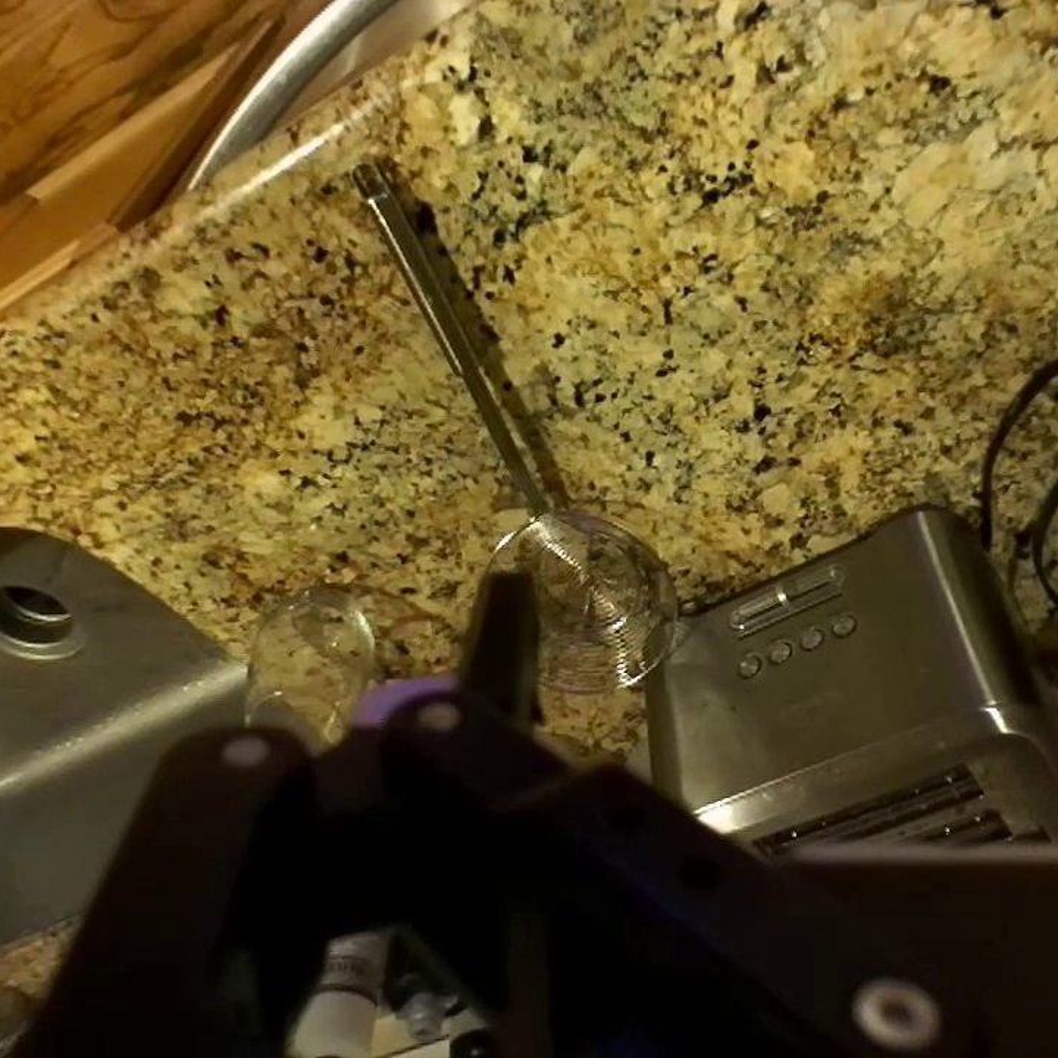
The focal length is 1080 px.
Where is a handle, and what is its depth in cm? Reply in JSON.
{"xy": [420, 269], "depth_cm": 62.7}
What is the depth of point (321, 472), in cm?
73.5
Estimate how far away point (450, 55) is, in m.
0.566
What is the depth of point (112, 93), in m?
1.515
